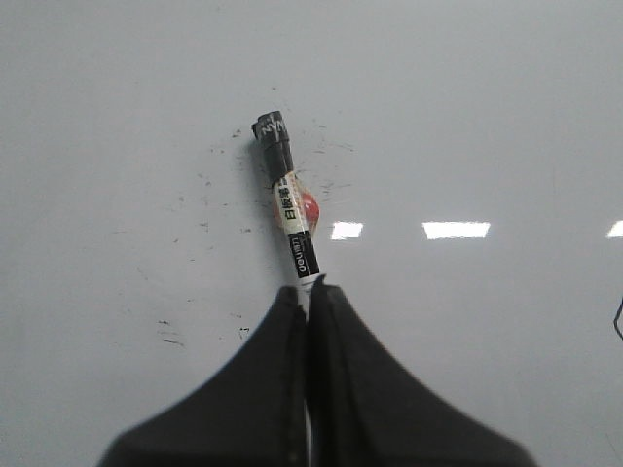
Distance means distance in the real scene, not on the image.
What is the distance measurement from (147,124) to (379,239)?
17.7 centimetres

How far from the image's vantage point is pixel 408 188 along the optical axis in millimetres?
329

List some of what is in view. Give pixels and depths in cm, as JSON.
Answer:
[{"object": "whiteboard", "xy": [487, 117], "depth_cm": 33.5}, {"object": "marker", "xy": [289, 208], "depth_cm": 30.0}]

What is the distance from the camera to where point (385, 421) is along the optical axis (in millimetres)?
65

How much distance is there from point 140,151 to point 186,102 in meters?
0.046

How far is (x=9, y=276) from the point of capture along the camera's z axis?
31.6cm

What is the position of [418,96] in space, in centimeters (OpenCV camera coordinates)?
(7.4, -8.1, 33.6)

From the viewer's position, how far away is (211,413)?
6.5cm

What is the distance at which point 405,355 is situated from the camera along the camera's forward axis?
31.8 cm

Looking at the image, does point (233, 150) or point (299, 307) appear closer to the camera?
point (299, 307)

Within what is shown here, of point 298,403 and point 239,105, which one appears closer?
point 298,403

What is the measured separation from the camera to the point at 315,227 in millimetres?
325

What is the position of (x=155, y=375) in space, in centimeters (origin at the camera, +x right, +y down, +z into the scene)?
(-10.2, 10.6, 31.1)

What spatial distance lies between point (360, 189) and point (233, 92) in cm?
11.1

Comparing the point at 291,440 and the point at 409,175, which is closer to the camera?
the point at 291,440

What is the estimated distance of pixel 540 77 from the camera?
0.340 m

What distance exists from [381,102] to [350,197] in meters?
0.070

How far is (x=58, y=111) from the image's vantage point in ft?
1.078
